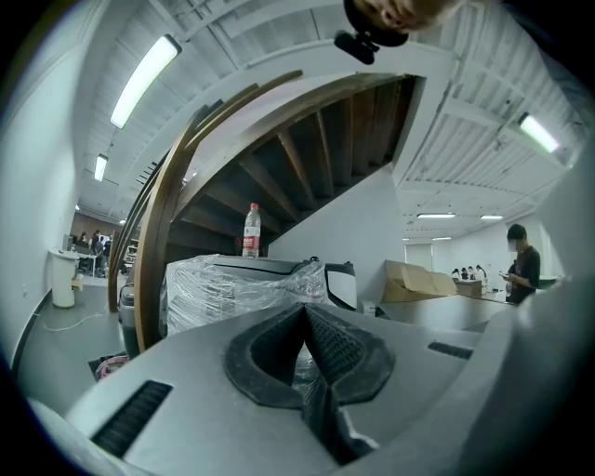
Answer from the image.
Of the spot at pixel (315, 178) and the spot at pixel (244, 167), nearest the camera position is the spot at pixel (244, 167).
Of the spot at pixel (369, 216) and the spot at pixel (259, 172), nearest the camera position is the spot at pixel (259, 172).
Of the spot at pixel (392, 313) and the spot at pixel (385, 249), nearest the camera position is the spot at pixel (392, 313).
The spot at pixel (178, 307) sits 35.7 centimetres from the camera.
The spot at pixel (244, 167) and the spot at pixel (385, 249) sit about 162.0 centimetres from each other.
